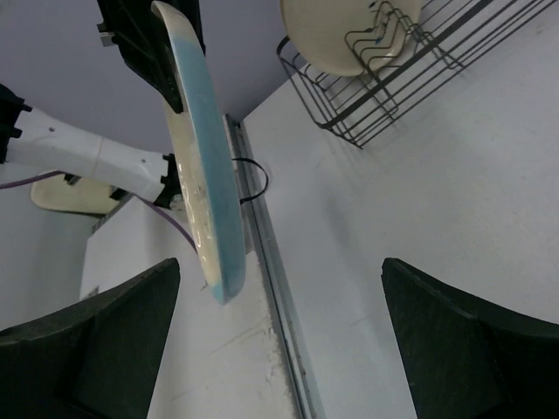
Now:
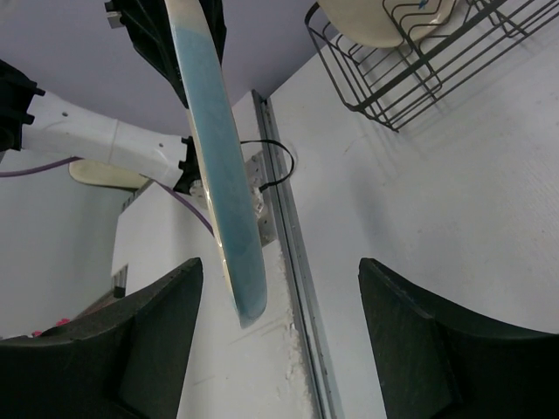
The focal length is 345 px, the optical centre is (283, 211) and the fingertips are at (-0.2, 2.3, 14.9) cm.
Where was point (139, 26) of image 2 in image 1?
[131, 44]
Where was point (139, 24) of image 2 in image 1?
[131, 41]
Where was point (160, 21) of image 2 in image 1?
[153, 39]
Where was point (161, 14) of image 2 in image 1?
[154, 33]
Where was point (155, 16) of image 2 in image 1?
[149, 35]
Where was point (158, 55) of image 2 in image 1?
[148, 70]
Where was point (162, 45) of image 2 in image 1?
[155, 59]
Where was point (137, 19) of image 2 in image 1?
[130, 38]
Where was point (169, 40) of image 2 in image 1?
[163, 53]
